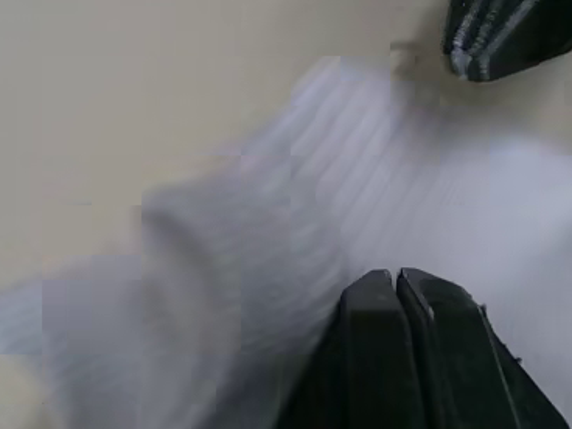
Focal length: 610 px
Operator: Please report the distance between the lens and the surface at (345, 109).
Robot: Roughly 12.2 cm.
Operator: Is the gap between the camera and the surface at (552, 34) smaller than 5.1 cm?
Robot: No.
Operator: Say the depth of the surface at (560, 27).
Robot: Roughly 9.7 cm.
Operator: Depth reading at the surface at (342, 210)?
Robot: Roughly 10.2 cm.
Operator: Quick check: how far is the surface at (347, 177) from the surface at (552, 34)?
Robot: Roughly 4.1 cm.
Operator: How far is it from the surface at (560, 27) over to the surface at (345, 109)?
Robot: Roughly 4.2 cm.
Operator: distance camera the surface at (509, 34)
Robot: Roughly 9.3 cm.
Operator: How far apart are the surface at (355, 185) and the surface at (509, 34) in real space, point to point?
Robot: Roughly 3.5 cm.
